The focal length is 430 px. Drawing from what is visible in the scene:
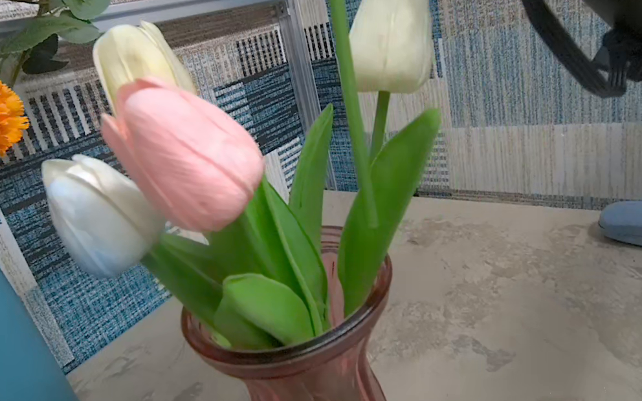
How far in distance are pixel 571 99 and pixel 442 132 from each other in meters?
0.21

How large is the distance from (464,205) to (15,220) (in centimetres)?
63.9

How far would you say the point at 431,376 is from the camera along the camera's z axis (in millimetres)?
422

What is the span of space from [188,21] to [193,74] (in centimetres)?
7.7

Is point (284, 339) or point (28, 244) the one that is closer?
point (284, 339)

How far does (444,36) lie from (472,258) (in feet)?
1.12

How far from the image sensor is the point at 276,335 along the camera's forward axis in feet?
0.52

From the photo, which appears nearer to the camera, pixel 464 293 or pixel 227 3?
pixel 464 293

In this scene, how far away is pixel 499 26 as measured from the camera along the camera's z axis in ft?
2.13

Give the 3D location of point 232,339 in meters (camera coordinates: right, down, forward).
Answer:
(-0.033, 0.048, 0.162)

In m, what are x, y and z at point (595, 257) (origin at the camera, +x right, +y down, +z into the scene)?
(0.326, 0.062, 0.526)

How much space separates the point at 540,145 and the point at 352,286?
1.964 ft

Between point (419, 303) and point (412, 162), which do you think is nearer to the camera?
point (412, 162)

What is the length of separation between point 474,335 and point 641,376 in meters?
0.14

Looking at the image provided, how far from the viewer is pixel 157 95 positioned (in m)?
0.11

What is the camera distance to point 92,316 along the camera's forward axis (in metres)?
0.61

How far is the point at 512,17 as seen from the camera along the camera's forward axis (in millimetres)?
634

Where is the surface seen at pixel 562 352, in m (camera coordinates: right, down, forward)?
(0.224, 0.132, 0.414)

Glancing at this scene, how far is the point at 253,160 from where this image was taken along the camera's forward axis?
0.12m

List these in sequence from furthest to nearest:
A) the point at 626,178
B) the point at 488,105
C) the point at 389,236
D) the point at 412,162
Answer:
the point at 488,105
the point at 626,178
the point at 389,236
the point at 412,162

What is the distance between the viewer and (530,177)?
71.7cm

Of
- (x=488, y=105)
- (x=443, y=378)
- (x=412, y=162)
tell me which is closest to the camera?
(x=412, y=162)

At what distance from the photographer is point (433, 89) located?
754mm
